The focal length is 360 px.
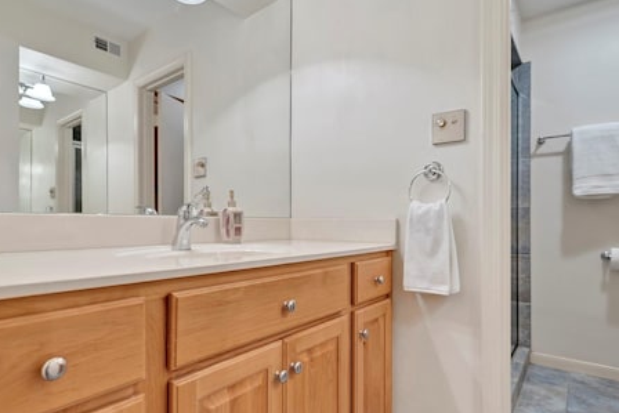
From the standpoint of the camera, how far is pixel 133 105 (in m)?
1.23

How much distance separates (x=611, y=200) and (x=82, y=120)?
8.91 ft

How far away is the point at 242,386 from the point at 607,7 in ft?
9.50

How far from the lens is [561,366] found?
2.26 meters

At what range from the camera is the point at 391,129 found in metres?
1.41

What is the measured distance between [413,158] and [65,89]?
45.8 inches

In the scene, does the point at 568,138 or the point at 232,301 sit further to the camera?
the point at 568,138

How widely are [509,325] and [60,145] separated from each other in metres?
1.51

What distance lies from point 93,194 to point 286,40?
1158 mm

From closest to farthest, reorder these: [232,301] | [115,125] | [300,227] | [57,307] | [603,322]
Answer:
[57,307]
[232,301]
[115,125]
[300,227]
[603,322]

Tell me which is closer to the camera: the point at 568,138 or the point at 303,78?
the point at 303,78

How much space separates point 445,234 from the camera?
120 cm

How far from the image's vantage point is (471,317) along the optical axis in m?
1.21

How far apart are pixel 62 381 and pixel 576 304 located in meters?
2.69

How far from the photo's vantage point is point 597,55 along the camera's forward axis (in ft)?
7.39

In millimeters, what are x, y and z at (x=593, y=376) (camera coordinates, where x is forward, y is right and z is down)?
(2156, 1718, 1037)

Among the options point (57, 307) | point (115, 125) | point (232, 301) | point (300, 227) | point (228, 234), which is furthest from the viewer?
point (300, 227)

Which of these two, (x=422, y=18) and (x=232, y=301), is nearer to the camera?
(x=232, y=301)

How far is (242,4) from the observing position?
1645 mm

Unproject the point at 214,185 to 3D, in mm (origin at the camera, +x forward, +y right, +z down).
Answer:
(1474, -396, -82)

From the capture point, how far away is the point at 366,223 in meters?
1.43

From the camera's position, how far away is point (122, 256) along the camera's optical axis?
0.89m

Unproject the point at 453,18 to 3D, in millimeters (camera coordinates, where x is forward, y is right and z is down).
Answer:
(1305, 503, -654)
